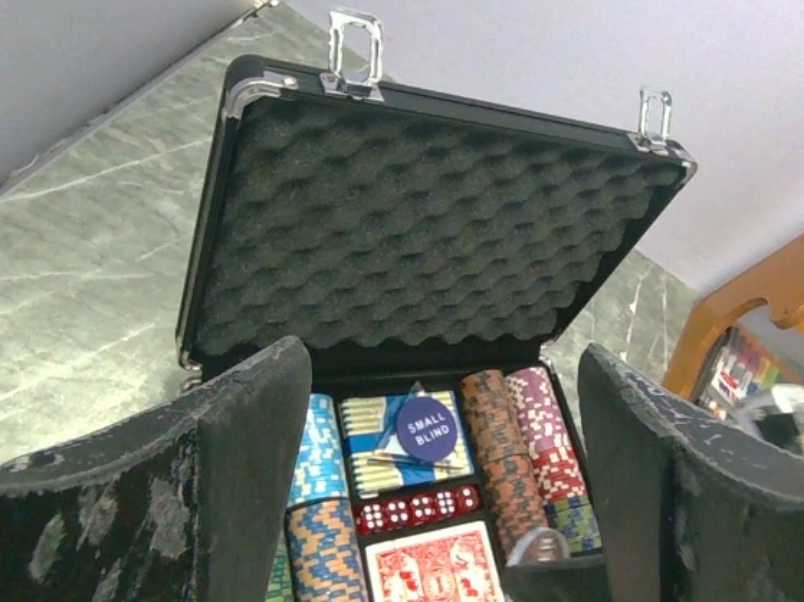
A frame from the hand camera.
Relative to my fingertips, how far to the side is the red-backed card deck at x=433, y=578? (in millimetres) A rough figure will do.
17 millimeters to the left
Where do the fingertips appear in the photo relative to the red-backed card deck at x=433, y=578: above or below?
above
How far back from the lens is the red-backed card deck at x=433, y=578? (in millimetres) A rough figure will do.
402 millimeters
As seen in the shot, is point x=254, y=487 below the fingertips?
yes
